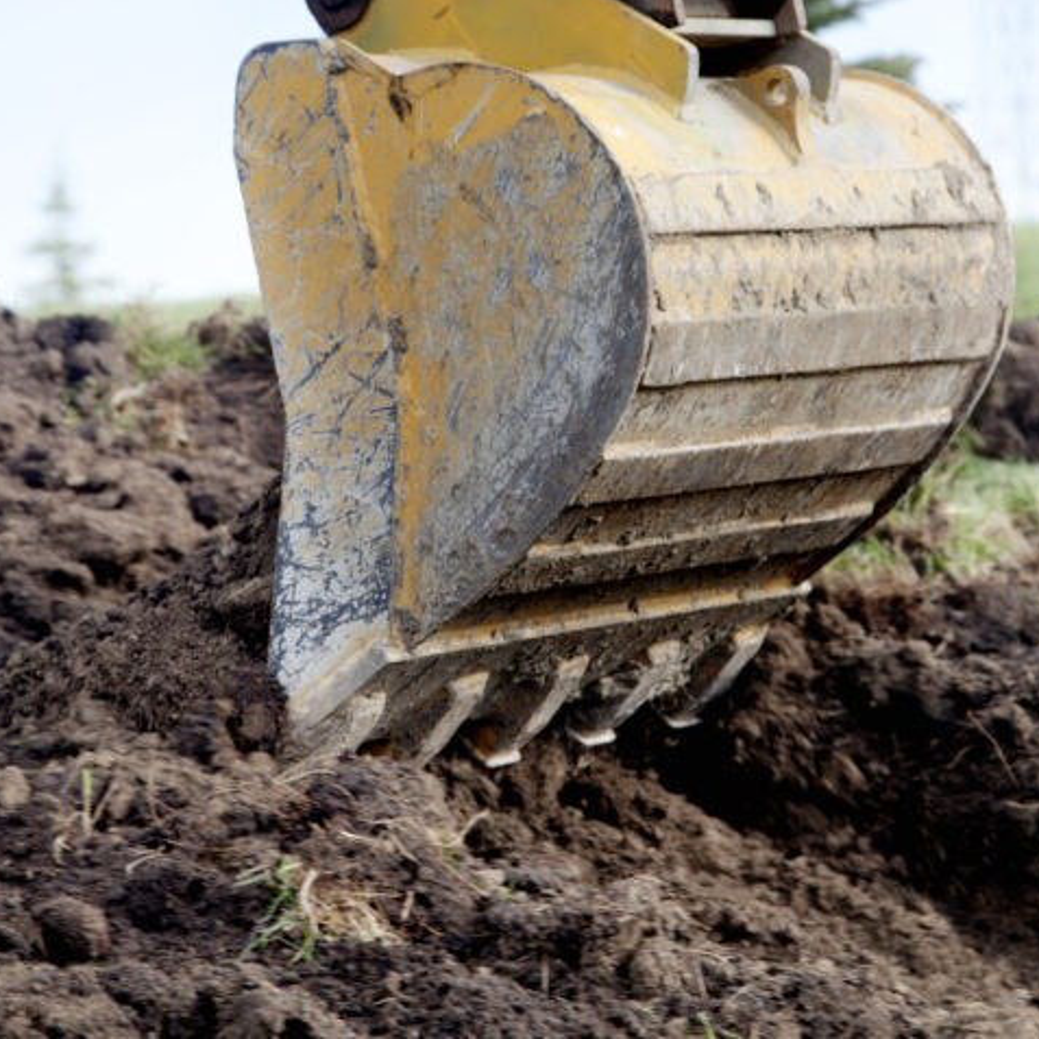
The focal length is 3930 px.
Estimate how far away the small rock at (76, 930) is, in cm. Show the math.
Edges: (36, 927), (109, 927)
True size ≈ 10.2 cm
Apparent size = 109 - 36 = 73 px
Distance = focal length · true size / apparent size = 3930 · 10.2 / 73 = 549.1 cm
